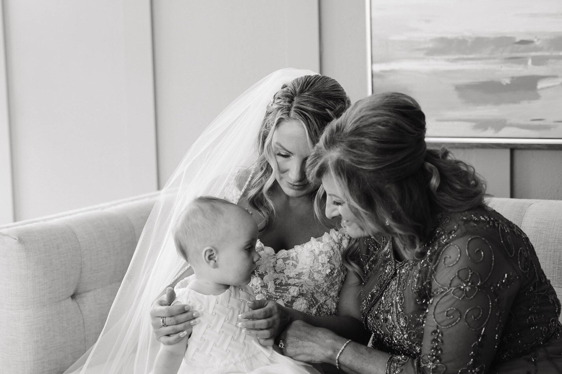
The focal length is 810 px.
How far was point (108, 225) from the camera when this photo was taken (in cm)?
294

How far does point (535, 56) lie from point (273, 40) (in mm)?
1182

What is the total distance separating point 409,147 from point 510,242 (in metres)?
0.31

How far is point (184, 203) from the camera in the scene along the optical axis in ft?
8.17

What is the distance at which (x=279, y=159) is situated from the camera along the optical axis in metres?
2.34

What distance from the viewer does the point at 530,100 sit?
3103mm

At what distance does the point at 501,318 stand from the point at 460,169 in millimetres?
373

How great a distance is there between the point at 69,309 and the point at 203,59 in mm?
1538

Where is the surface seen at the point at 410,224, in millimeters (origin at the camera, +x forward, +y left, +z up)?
(1862, -299, -87)

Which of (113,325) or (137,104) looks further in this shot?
(137,104)

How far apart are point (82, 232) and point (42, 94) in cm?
168

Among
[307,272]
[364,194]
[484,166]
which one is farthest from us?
[484,166]

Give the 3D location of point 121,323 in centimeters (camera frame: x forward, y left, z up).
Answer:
(248, 49, -42)

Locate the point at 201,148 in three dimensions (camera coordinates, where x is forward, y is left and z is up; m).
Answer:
(2.61, 0.26, 0.13)

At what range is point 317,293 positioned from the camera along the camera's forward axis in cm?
232

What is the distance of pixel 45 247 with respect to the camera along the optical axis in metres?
2.69

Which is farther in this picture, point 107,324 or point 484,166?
point 484,166

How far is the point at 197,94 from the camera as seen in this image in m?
3.87

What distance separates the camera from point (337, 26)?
11.5 feet

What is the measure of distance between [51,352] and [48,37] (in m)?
2.09

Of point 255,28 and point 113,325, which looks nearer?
point 113,325

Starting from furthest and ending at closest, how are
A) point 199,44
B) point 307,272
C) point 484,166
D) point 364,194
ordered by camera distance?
point 199,44 > point 484,166 > point 307,272 > point 364,194

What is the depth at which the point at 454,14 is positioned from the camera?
10.5 feet
